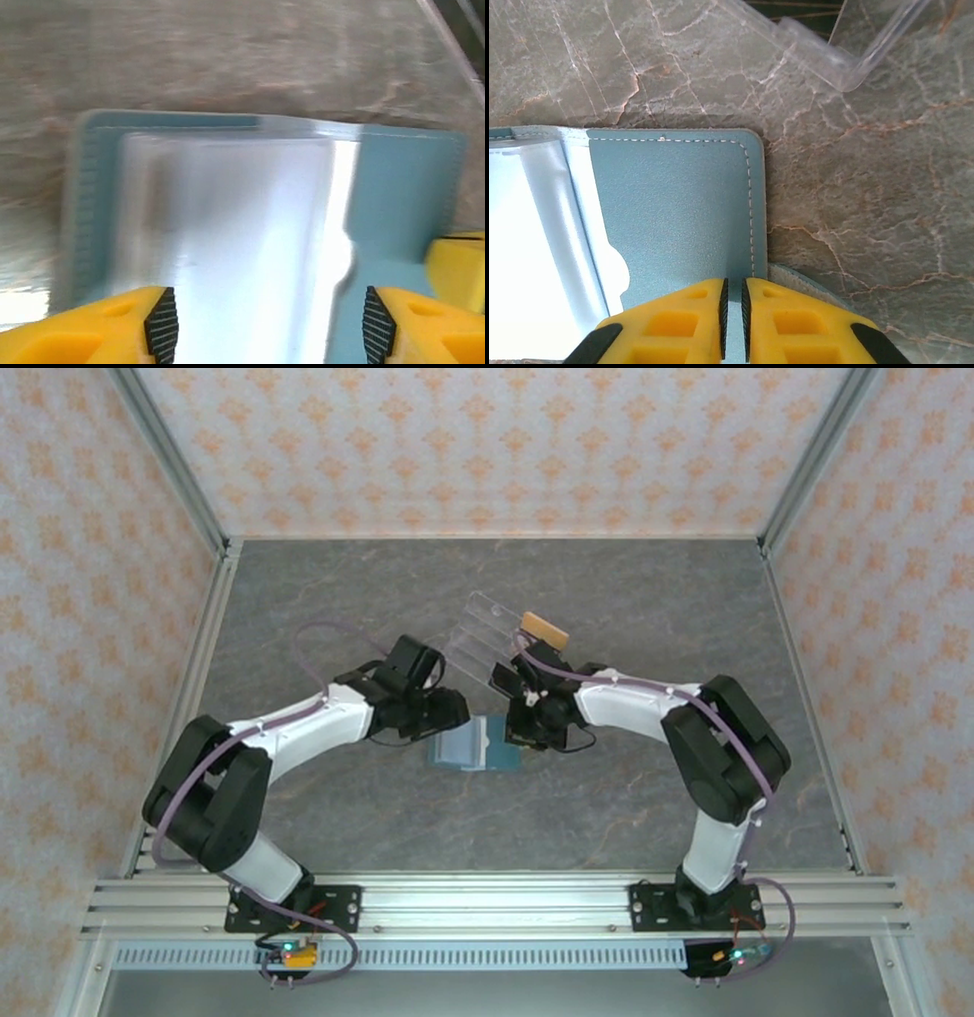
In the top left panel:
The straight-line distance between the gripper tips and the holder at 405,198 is 9.9 cm.
